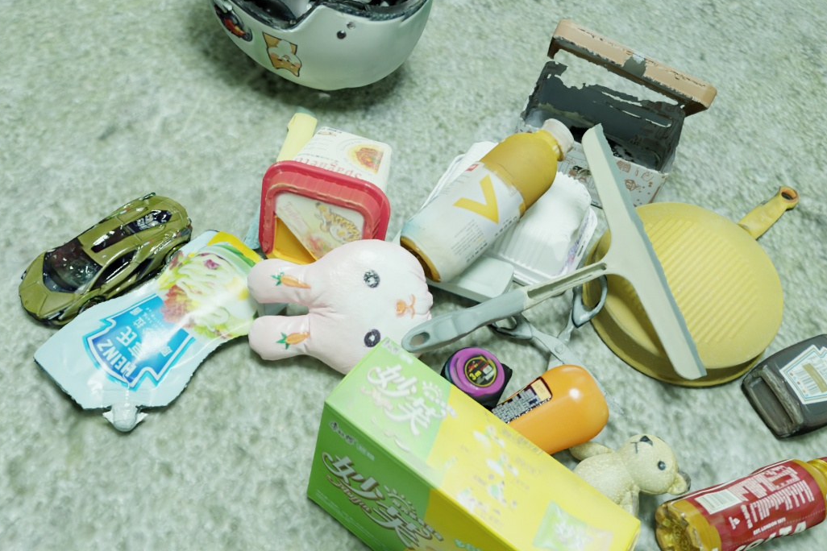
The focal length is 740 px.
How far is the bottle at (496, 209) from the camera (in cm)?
68.6
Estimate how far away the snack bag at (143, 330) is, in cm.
62.9
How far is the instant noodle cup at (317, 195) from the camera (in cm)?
70.2
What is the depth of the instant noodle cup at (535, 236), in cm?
76.8
